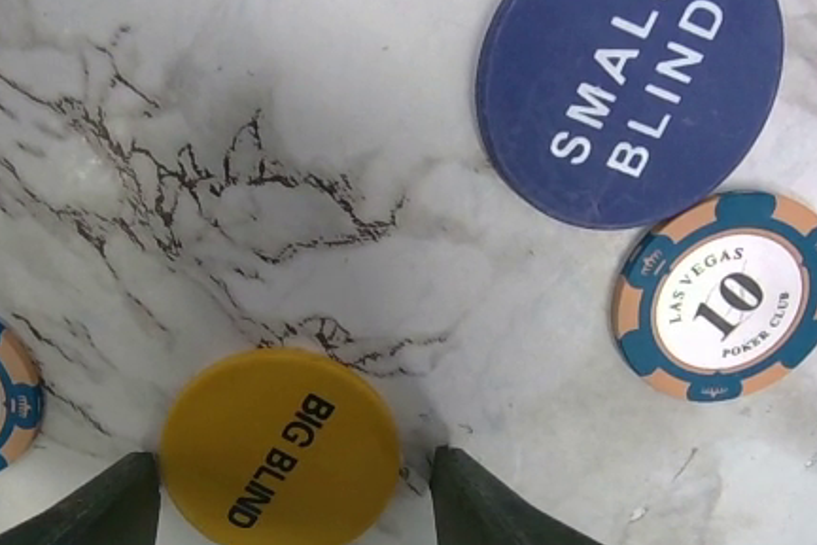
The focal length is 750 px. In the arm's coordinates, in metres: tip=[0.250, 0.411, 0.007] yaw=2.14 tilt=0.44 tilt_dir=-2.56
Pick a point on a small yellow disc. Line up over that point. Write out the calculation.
Small yellow disc: at (278, 445)
Where the gripper would land: (294, 463)
Gap right in the picture: about -0.002 m
Gap up in the picture: about 0.007 m
Picture right, in the arm's axes = (cos(yaw), sin(yaw)) = (cos(2.14), sin(2.14)) = (-0.539, 0.842)
Picture up, in the arm's axes = (-sin(yaw), cos(yaw)) = (-0.842, -0.539)
Move = gap right * picture right + gap up * picture up = -0.002 * (-0.539, 0.842) + 0.007 * (-0.842, -0.539) = (-0.005, -0.005) m
Goal = tip + move = (0.250, 0.411) + (-0.005, -0.005) = (0.245, 0.406) m
Length of the move = sqrt((-0.005)^2 + (-0.005)^2) = 0.007 m
Lined up already (within 0.02 m)? 0.007 < 0.02, so yes
